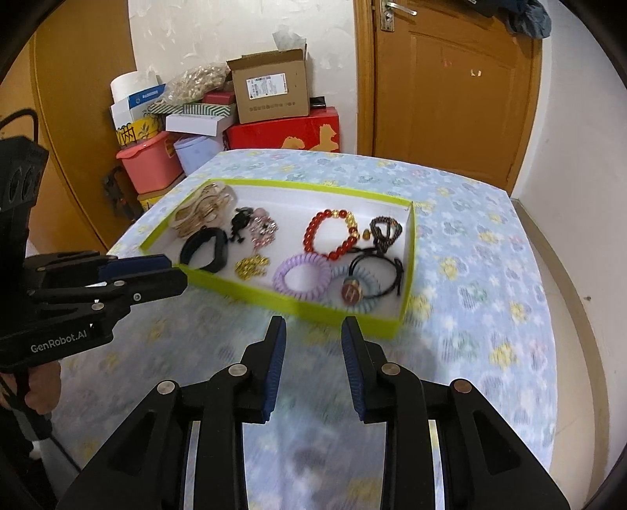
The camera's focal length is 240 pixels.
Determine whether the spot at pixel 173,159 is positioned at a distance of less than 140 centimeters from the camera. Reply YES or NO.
YES
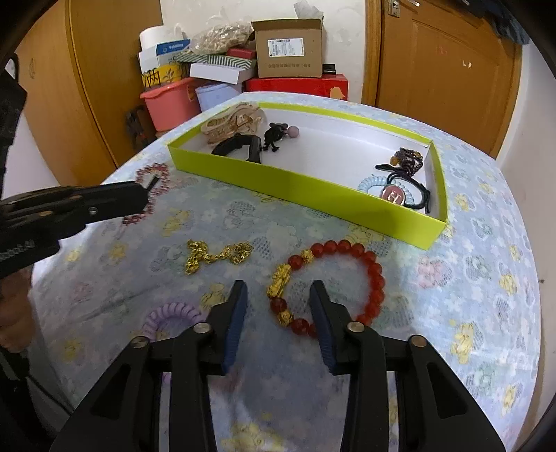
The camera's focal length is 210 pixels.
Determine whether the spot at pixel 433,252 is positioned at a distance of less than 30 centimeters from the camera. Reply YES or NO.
YES
